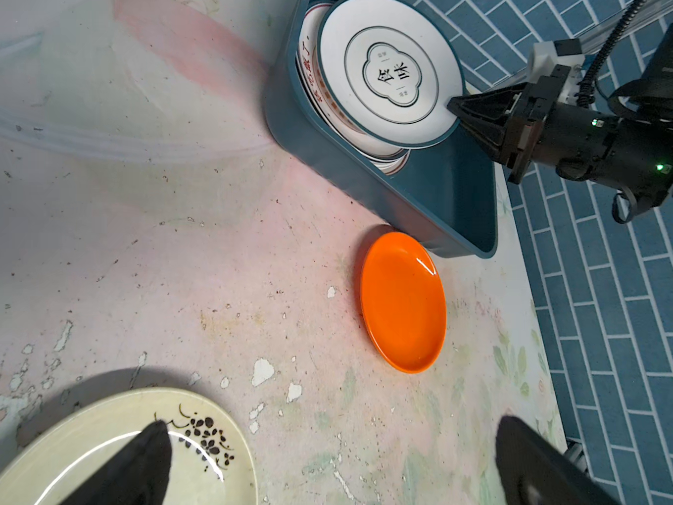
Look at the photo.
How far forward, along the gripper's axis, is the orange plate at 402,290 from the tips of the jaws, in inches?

10.7 inches

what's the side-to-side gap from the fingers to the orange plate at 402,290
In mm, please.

89 millimeters to the right

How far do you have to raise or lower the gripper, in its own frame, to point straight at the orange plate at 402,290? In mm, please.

143 millimeters down

